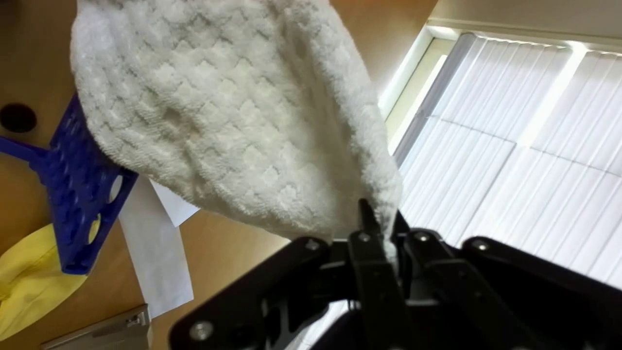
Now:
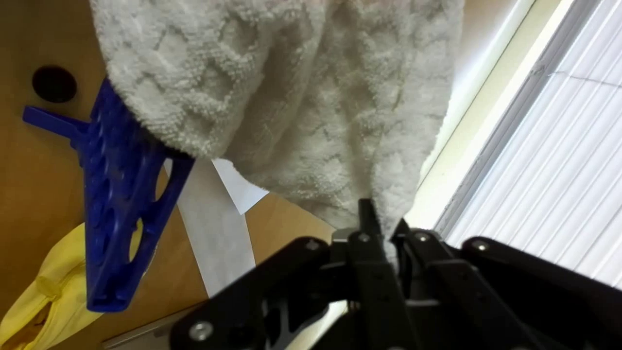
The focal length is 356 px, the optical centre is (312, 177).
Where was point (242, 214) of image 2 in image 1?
[176, 226]
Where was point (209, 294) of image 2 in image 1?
[145, 299]
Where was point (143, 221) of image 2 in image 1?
[101, 215]
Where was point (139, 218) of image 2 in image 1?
[98, 214]
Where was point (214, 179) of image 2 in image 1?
[152, 196]
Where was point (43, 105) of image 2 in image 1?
[6, 134]
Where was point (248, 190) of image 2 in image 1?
[182, 206]
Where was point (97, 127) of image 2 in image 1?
[58, 153]
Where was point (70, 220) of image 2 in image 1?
[21, 230]
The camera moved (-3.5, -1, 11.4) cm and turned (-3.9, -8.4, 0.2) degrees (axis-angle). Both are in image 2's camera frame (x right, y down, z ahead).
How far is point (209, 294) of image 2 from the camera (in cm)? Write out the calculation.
Same point in image 1: (145, 299)
Lens distortion: small
Corrected for the turn = (145, 299) rotated by (3.9, 8.4, -0.2) degrees = (208, 267)
Shift in y = 267 − 294 = -27 px
Pixels from centre = 267 − 177 = 90 px
Depth = (focal length × move down − pixels from centre × move ahead) ÷ shift = (356 × (-1) − 90 × 11.4) ÷ (-27) = (-356 − 1026) ÷ (-27) = -1382 ÷ (-27) = 51.2 cm
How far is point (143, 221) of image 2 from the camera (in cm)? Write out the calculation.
Same point in image 1: (101, 215)
Lens distortion: small
Corrected for the turn = (101, 215) rotated by (3.9, 8.4, -0.2) degrees = (167, 189)
Shift in y = 189 − 221 = -32 px
Pixels from centre = 189 − 177 = 12 px
Depth = (focal length × move down − pixels from centre × move ahead) ÷ shift = (356 × (-1) − 12 × 11.4) ÷ (-32) = (-356 − 136.8) ÷ (-32) = -492.8 ÷ (-32) = 15.4 cm
